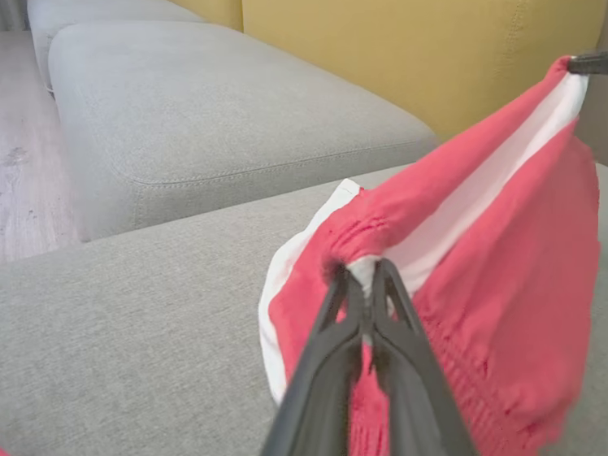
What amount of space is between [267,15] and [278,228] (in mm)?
1172

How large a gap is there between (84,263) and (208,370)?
146 millimetres

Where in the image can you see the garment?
(494, 278)

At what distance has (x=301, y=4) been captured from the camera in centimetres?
111.2

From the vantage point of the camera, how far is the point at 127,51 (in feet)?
2.990

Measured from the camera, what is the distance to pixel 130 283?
0.285 meters

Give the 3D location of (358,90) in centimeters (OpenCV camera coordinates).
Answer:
(11.5, -28.8, 83.4)

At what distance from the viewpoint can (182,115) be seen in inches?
24.23

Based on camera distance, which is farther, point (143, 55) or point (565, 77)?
point (143, 55)

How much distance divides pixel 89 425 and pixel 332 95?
66.7cm

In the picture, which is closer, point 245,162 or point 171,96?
point 245,162

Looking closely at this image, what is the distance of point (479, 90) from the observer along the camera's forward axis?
2.242 ft

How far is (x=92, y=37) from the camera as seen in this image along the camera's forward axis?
41.34 inches

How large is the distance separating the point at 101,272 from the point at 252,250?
0.338 ft

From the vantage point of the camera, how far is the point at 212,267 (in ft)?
0.973

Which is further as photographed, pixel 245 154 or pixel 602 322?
pixel 245 154

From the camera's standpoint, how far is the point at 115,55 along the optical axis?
0.893m

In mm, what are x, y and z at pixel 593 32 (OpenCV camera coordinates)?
(547, -377, 682)
